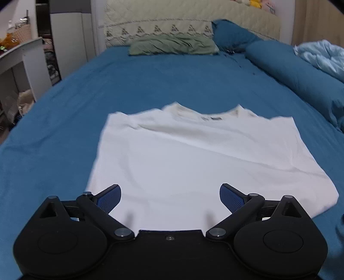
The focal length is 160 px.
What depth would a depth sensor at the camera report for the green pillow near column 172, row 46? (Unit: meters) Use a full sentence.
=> The green pillow near column 172, row 46 appears at a camera distance of 0.962 m.
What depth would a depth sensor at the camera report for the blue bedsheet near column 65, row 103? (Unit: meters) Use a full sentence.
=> The blue bedsheet near column 65, row 103 appears at a camera distance of 0.440 m.
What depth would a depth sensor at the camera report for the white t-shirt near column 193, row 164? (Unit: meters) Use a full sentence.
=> The white t-shirt near column 193, row 164 appears at a camera distance of 0.253 m.
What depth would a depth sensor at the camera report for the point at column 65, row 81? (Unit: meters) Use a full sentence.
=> The point at column 65, row 81 appears at a camera distance of 0.586 m.
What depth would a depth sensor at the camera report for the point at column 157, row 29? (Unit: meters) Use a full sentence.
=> The point at column 157, row 29 appears at a camera distance of 1.163 m.
